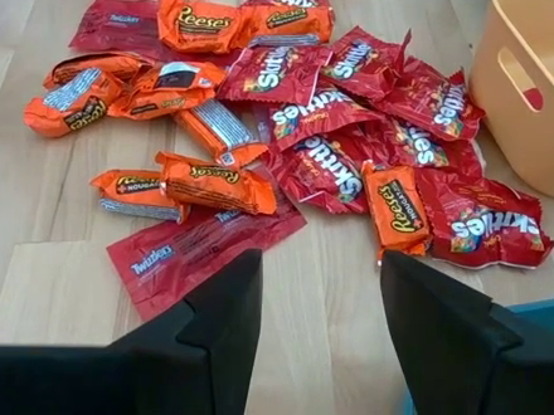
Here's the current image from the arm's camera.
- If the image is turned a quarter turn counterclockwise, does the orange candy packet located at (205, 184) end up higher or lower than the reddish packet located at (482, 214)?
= lower
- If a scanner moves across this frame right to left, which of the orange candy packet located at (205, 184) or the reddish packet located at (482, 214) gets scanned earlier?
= the reddish packet
